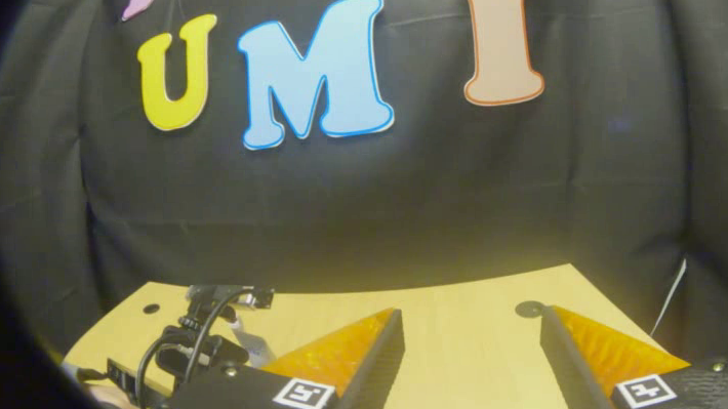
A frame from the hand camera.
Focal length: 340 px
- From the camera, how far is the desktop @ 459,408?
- 30.1cm
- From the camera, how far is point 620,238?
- 49.0cm
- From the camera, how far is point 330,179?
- 66.3cm
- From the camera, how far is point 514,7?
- 45.9cm
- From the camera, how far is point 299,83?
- 63.0cm
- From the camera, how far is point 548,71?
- 48.6cm
